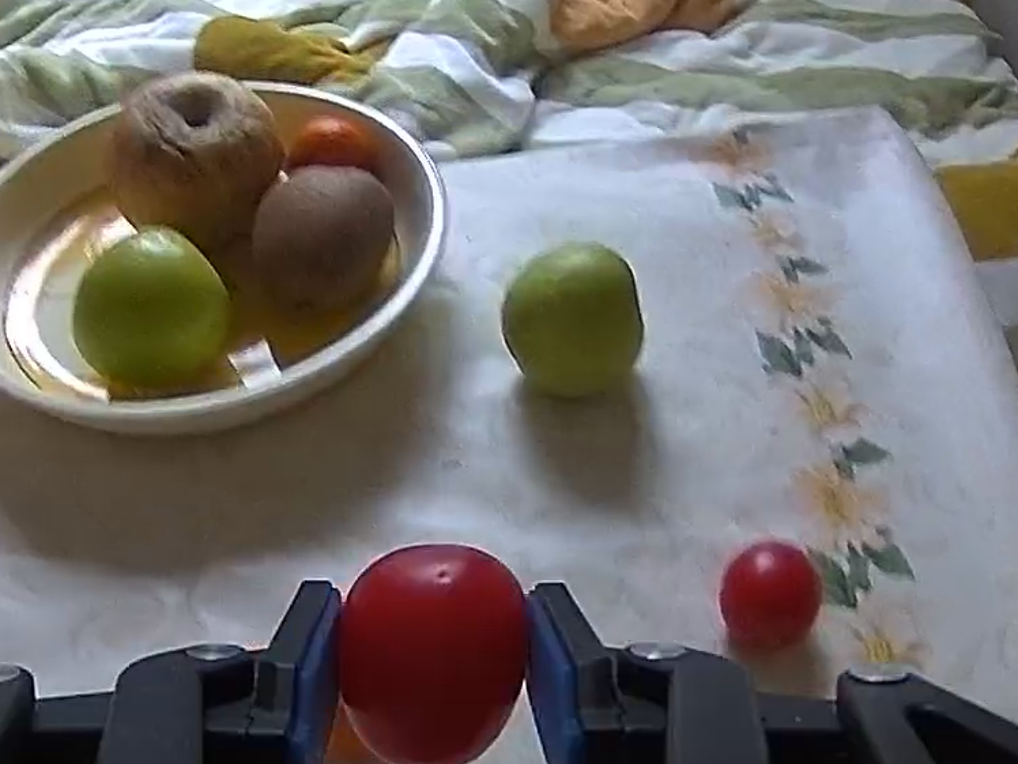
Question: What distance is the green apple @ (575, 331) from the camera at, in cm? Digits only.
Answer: 32.2

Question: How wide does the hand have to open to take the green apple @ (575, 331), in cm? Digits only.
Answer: 4.5

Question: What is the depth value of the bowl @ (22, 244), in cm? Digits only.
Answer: 39.6

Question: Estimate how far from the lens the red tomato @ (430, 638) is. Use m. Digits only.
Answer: 0.123

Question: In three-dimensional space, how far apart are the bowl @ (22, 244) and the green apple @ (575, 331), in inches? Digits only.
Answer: 9.1

